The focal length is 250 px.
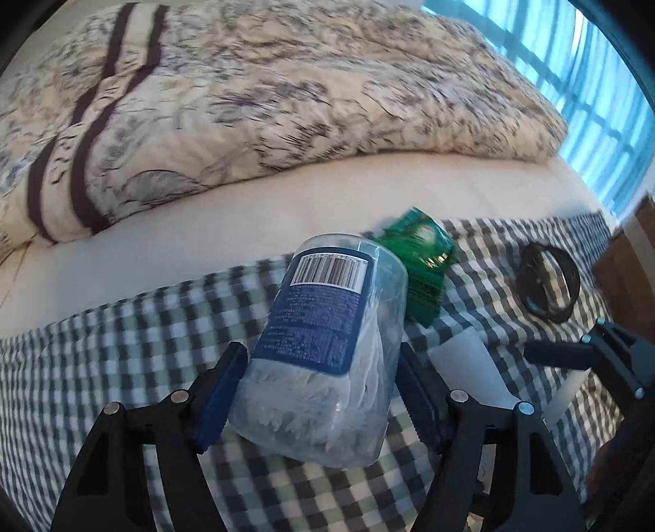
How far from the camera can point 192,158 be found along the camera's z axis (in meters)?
0.183

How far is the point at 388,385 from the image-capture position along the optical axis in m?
0.087

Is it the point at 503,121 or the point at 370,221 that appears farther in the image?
the point at 503,121

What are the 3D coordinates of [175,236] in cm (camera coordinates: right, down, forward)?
(-12.6, -2.6, 18.3)

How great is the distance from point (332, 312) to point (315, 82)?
0.780 feet

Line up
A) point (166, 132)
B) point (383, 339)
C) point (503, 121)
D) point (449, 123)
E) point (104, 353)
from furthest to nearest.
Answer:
1. point (503, 121)
2. point (449, 123)
3. point (166, 132)
4. point (104, 353)
5. point (383, 339)

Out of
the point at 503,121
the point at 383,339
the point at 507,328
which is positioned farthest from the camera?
the point at 503,121

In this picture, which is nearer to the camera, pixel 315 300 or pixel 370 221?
pixel 315 300

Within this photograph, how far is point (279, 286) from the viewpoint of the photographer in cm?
15.5

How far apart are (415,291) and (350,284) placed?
0.062 m

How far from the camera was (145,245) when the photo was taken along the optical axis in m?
0.177

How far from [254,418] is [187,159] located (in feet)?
0.673

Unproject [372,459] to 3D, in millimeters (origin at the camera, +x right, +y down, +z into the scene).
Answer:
(18, 73, 75)

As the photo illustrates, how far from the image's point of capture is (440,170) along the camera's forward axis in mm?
260

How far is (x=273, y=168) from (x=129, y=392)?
0.217 meters

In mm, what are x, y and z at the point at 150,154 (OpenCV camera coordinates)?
(-154, -102, 168)

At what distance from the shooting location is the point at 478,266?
0.180 m

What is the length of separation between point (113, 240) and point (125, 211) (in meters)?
0.032

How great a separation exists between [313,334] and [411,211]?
12.5 centimetres

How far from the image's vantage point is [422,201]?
22.3cm

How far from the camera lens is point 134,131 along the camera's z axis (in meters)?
0.170

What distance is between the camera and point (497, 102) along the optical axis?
27.4 centimetres

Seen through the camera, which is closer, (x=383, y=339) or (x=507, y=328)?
(x=383, y=339)
